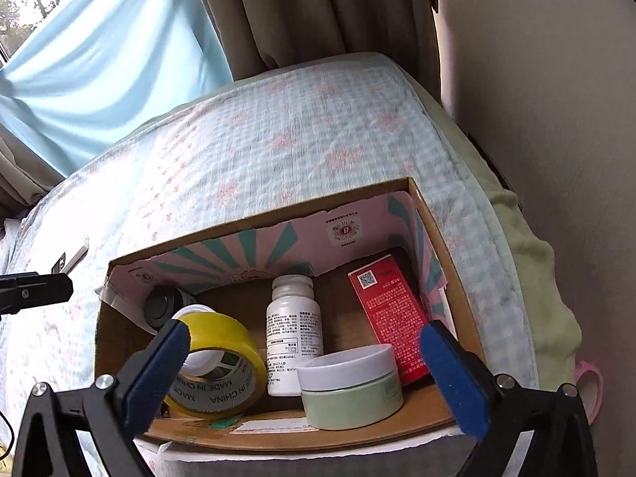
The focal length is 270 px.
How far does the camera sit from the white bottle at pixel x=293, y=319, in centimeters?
21.9 cm
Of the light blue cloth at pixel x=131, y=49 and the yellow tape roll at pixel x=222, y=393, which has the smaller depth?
The yellow tape roll
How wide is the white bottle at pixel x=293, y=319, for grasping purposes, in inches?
1.8 in
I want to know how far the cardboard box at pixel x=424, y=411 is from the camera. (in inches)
5.1 in
